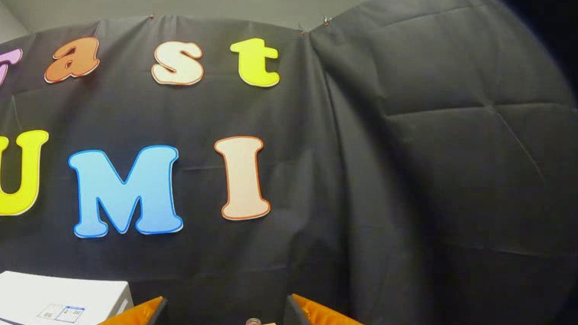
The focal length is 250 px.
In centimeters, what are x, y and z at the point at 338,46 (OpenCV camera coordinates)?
(23.1, -53.8, 89.5)

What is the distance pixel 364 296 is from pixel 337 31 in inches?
44.32

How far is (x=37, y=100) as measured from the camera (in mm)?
511

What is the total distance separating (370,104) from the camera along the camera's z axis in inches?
29.81

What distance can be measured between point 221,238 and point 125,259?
0.351 meters

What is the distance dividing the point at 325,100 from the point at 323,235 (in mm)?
595

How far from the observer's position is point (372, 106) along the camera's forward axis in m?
0.754

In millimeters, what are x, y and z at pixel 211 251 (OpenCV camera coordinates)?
(-260, 344, 763)

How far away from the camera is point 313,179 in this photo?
0.927 m

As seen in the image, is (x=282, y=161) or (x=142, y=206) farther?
(x=282, y=161)

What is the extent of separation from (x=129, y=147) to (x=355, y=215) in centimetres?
78.3

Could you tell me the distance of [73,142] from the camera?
584mm

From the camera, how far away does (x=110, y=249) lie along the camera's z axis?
0.592m

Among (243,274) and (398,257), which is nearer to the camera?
(398,257)

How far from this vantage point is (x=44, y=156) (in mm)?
511

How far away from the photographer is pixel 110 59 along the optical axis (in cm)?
69.4

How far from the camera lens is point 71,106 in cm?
59.1

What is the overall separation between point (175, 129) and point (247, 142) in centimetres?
26.3

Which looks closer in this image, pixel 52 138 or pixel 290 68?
pixel 52 138

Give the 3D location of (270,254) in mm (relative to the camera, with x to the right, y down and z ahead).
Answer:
(-56, 379, 847)

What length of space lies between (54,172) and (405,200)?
1.099 m
